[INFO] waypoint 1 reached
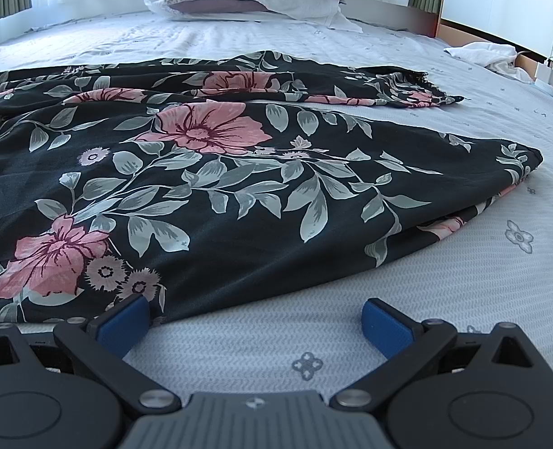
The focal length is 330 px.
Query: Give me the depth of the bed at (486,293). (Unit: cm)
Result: 16.2
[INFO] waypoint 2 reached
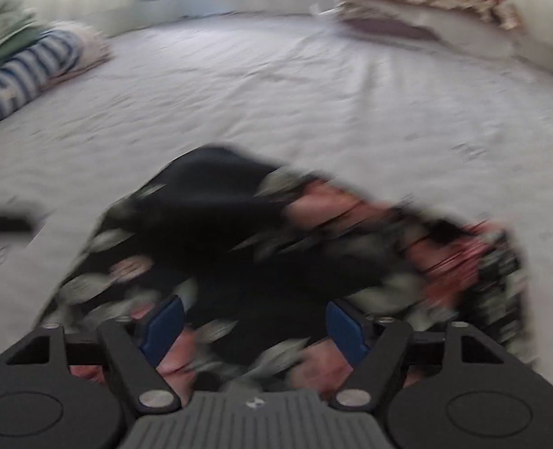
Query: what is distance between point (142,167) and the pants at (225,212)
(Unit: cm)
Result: 16.4
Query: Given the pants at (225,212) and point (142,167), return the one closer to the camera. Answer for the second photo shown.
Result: pants at (225,212)
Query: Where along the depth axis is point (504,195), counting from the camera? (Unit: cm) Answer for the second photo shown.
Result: 33.1
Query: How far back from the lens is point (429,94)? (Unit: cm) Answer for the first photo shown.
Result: 47.5
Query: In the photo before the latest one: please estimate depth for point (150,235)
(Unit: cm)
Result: 16.9
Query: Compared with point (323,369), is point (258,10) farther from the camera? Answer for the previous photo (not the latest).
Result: Yes
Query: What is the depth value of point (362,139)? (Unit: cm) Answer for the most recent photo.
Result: 41.2
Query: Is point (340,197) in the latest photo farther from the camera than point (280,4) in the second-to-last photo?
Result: No
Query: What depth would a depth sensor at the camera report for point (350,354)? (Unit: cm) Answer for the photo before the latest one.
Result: 13.0
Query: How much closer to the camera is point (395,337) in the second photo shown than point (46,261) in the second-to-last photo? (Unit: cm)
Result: 5.9
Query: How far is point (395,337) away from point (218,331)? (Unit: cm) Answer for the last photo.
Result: 13.7
